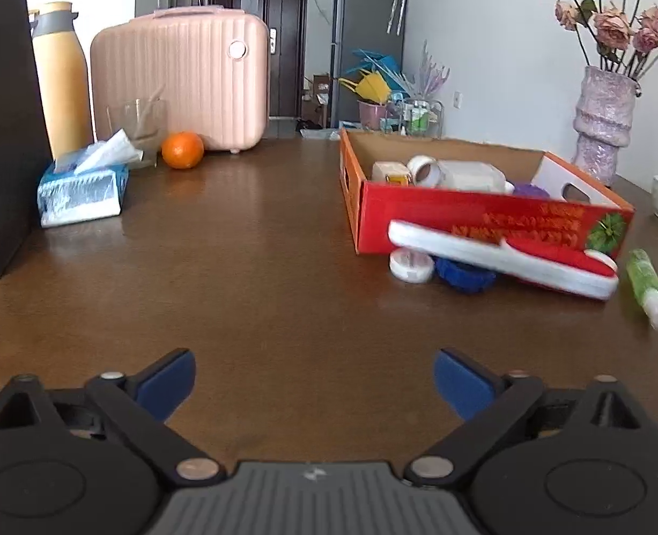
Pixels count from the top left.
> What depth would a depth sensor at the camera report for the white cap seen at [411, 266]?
approximately 335 mm
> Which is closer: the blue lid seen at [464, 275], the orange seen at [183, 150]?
the blue lid
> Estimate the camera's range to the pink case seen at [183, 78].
approximately 545 mm
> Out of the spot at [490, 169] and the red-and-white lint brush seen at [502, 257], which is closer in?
the red-and-white lint brush seen at [502, 257]
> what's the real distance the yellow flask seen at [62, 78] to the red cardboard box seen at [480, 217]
approximately 685 mm
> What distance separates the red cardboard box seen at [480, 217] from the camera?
approximately 357 mm
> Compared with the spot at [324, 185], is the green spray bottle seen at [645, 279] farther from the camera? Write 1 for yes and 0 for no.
0
